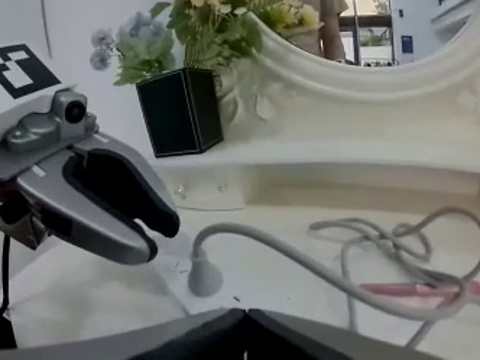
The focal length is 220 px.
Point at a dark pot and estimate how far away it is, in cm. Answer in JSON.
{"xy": [177, 100], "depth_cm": 28.2}
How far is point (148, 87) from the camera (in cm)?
28.1
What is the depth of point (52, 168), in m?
0.122
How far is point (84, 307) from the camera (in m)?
0.206
